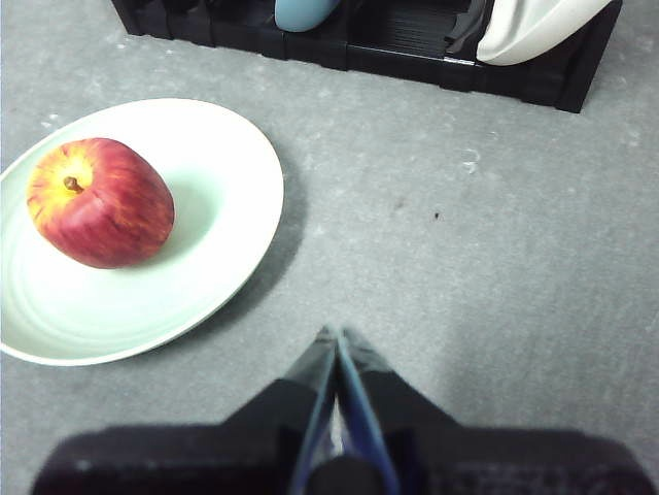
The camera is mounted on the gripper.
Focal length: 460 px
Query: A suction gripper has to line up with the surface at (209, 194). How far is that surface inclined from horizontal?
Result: 8 deg.
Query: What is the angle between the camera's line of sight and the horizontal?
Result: 57 deg.
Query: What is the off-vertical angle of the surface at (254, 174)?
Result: 55 deg.
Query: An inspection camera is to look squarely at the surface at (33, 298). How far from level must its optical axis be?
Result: 72 deg.
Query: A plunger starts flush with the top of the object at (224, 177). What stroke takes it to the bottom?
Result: 24 millimeters.
